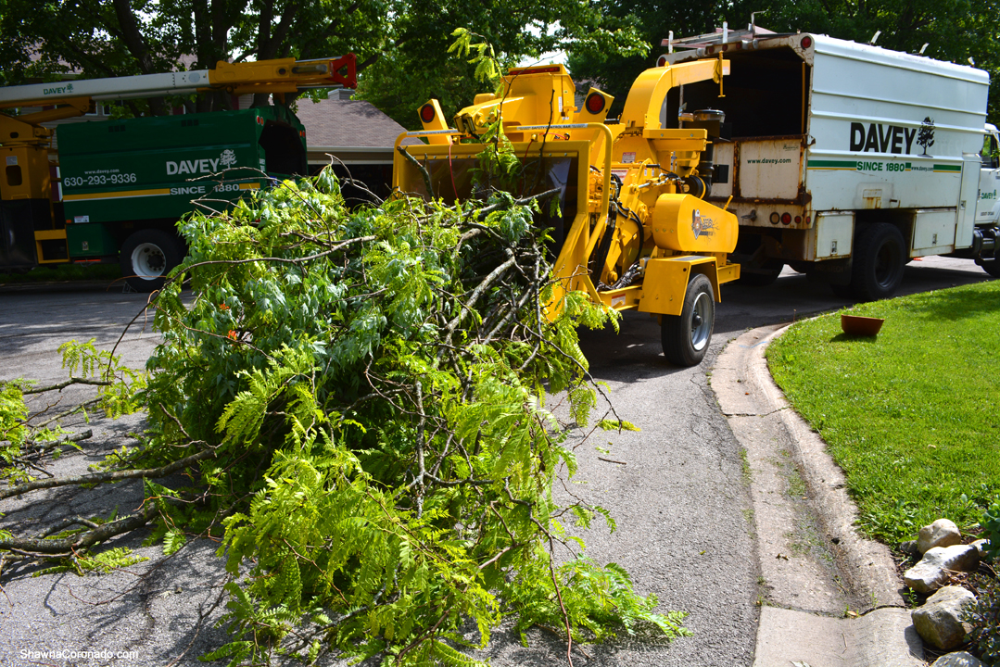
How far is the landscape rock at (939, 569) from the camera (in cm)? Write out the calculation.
Edges: (905, 583), (976, 548)
Physical size: about 37.8 cm
Size in pixels = sqrt((976 - 905)^2 + (583 - 548)^2) = 79 px
Focal length: about 740 px
Depth = focal length * physical size / size in pixels = 740 * 37.8 / 79 = 354.1 cm
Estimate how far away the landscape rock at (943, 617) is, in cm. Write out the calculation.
Edges: (914, 625), (972, 626)
Physical size: about 24.3 cm
Size in pixels = sqrt((972 - 914)^2 + (626 - 625)^2) = 58 px
Depth = focal length * physical size / size in pixels = 740 * 24.3 / 58 = 310.0 cm
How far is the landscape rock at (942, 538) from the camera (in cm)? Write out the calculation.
Edges: (917, 542), (959, 530)
Physical size: about 22.3 cm
Size in pixels = sqrt((959 - 917)^2 + (542 - 530)^2) = 44 px
Depth = focal length * physical size / size in pixels = 740 * 22.3 / 44 = 375.0 cm
